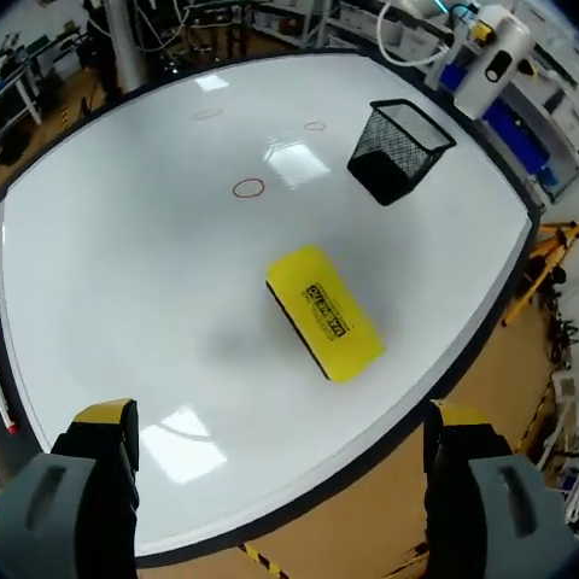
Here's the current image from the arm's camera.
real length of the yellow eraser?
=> The length of the yellow eraser is about 10.8cm.
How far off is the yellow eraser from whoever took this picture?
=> From the look of it, the yellow eraser is 18.9cm from the camera.
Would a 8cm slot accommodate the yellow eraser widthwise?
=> Yep.
